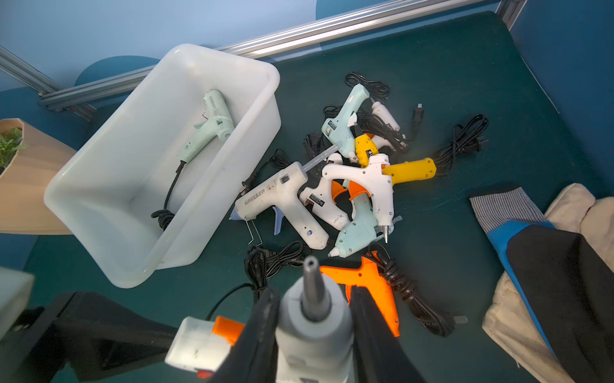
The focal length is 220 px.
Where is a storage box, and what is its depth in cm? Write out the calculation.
Location: (105, 192)
Edges: (119, 107), (229, 207)
Size in pixels = √((229 − 119)² + (207 − 107)²) = 149 px
Actual size ≈ 30.4 cm
Depth = focal length × actual size / size in pixels = 220 × 30.4 / 149 = 44.9 cm
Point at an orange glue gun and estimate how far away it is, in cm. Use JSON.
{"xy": [363, 277], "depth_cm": 32.4}
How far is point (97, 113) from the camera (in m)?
0.672
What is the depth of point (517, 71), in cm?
42.0
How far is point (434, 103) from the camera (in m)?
0.433
